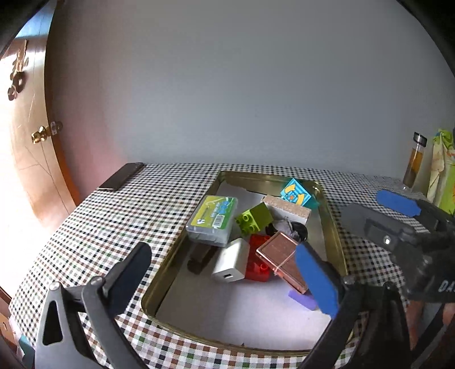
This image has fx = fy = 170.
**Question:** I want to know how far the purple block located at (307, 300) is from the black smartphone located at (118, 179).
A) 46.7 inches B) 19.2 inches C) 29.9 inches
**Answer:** B

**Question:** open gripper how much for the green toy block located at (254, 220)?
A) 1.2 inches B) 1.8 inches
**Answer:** A

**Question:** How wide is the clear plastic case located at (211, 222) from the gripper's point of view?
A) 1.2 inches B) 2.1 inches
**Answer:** B

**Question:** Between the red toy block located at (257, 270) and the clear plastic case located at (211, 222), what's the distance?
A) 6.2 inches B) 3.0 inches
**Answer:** B

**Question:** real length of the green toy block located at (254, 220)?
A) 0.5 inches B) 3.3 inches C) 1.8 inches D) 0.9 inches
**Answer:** C

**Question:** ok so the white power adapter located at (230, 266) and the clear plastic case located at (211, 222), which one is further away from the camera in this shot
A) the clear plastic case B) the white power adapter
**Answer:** A

